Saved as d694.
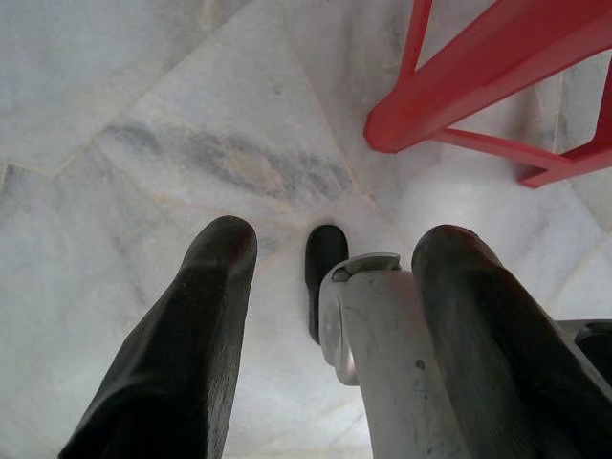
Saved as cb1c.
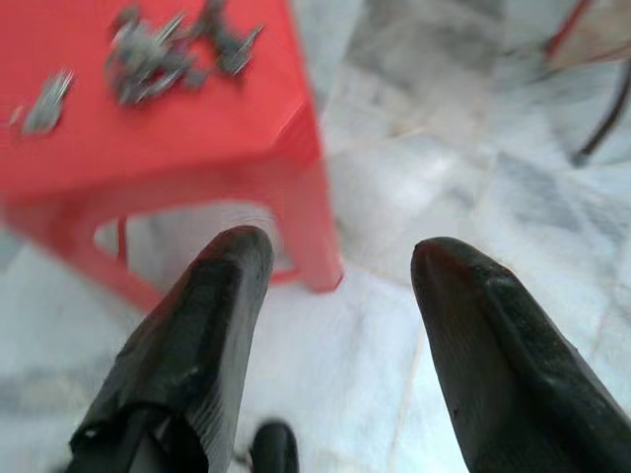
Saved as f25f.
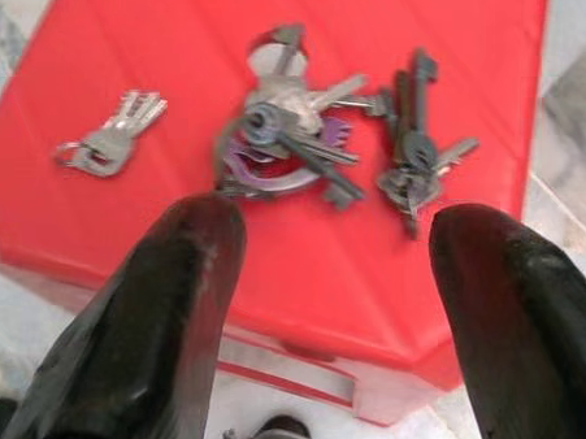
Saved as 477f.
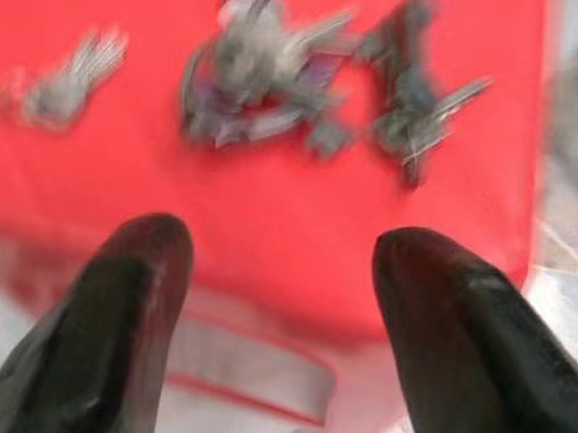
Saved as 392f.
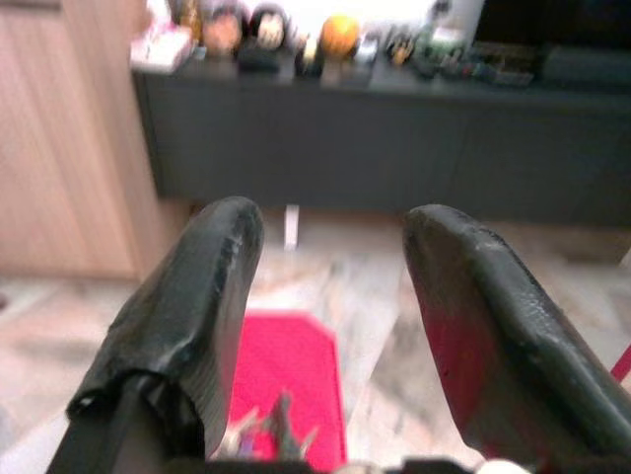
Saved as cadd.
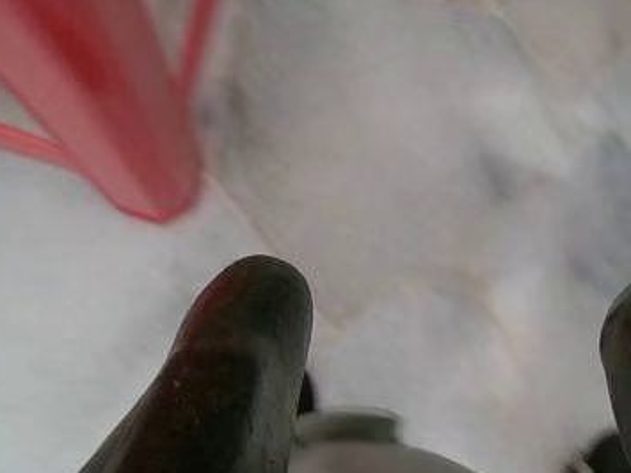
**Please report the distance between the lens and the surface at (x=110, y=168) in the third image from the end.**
185mm

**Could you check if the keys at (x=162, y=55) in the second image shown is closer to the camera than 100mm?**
No

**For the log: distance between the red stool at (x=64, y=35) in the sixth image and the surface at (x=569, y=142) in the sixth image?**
486mm

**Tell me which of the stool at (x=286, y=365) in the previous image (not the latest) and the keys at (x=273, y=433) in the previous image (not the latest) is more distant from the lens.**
The stool

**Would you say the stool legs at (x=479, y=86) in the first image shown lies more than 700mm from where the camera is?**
No

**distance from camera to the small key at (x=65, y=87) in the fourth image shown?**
194mm

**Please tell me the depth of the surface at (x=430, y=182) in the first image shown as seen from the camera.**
657mm

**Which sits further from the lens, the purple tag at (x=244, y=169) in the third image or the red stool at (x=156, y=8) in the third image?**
The red stool

